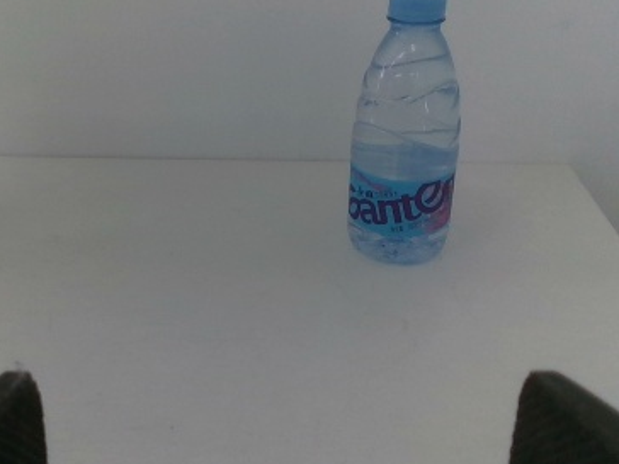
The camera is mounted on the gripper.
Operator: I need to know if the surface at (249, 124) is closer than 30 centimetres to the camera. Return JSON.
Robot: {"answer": false}
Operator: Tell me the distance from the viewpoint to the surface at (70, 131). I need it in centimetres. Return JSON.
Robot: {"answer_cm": 63.4}
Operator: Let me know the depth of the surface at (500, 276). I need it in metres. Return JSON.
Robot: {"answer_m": 0.489}
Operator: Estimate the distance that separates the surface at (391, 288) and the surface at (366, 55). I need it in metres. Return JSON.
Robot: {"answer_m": 0.212}
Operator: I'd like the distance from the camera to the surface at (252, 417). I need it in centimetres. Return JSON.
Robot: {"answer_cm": 36.8}
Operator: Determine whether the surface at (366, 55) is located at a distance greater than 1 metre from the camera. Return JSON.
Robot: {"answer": false}
